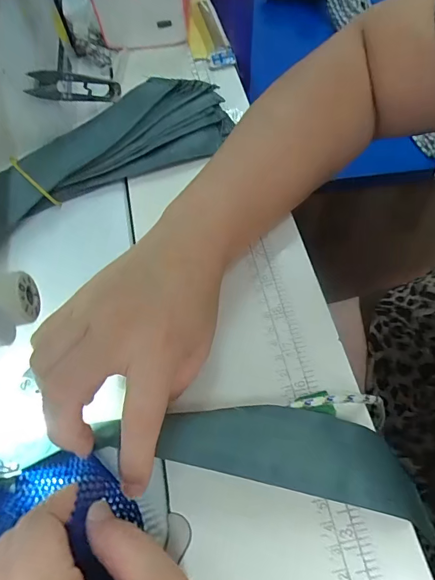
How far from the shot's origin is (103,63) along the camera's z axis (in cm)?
42.0

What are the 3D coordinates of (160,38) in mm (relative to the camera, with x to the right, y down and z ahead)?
(-63, -275, 429)

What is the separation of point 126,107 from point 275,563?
364 mm

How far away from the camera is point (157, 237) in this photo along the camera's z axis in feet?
0.753

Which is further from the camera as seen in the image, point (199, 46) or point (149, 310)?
point (199, 46)

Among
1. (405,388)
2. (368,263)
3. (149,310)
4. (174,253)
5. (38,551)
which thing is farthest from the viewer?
(368,263)

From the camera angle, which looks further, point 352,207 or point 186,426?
point 352,207

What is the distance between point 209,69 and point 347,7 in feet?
1.904

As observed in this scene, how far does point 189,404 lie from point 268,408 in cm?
4.7

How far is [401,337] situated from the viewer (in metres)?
0.399

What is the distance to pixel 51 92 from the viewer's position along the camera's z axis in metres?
0.319

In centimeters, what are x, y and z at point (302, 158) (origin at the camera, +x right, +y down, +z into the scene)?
(6.1, -9.5, 28.2)

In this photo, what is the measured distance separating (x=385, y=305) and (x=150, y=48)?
0.387m

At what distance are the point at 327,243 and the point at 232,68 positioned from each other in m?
0.338

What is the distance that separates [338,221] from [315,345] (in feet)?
1.356

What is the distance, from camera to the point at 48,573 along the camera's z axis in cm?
13.7

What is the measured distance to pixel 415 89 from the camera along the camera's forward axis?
0.838 ft

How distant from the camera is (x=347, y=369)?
0.235 meters

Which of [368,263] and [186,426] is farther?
[368,263]

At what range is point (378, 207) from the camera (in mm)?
580

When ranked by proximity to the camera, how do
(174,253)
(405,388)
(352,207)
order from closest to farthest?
1. (174,253)
2. (405,388)
3. (352,207)

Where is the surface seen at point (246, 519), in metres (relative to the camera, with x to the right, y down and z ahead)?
(0.015, 0.117, 0.200)

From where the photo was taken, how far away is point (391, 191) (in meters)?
0.551
